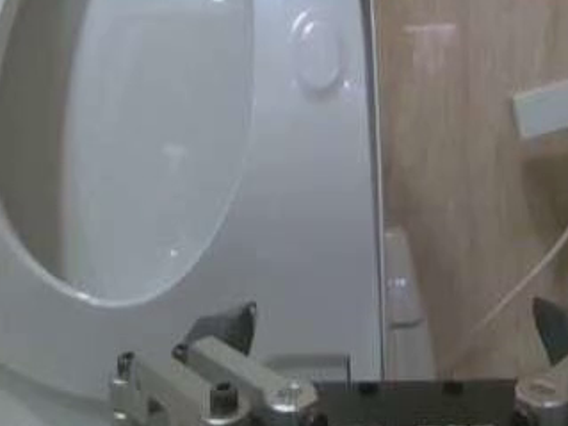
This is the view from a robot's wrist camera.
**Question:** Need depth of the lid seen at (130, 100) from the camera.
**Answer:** approximately 51.9 cm

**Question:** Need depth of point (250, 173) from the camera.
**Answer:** approximately 41.4 cm

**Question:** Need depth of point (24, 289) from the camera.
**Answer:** approximately 46.2 cm

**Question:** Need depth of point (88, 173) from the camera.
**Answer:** approximately 52.4 cm

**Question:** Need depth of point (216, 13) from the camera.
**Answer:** approximately 50.3 cm

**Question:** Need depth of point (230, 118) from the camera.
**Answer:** approximately 49.8 cm

